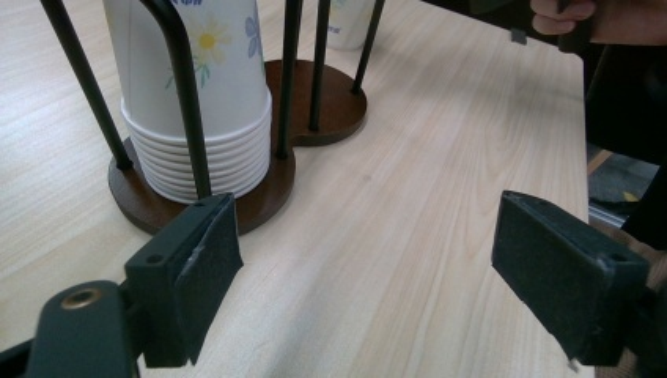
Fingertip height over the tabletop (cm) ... 8
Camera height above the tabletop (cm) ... 16
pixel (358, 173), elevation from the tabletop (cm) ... 0
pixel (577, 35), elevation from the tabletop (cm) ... 7
